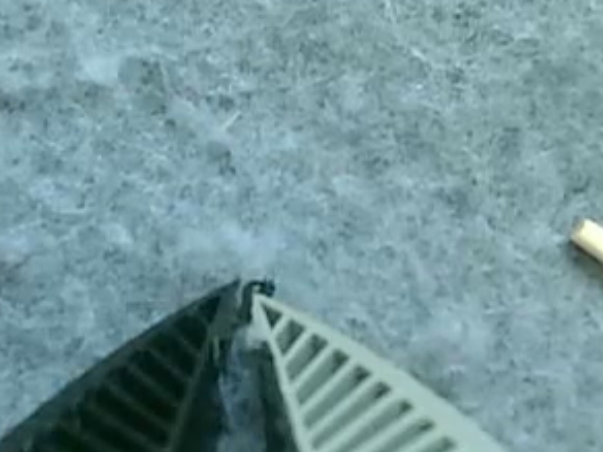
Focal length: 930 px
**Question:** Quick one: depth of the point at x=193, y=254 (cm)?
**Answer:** 13.6 cm

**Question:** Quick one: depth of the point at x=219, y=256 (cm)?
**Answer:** 13.6 cm

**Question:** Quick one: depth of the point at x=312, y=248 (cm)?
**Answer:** 13.6 cm

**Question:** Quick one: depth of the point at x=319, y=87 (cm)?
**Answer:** 13.6 cm

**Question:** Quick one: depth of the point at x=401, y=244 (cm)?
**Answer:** 13.7 cm

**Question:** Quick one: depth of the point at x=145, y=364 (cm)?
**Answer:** 10.9 cm

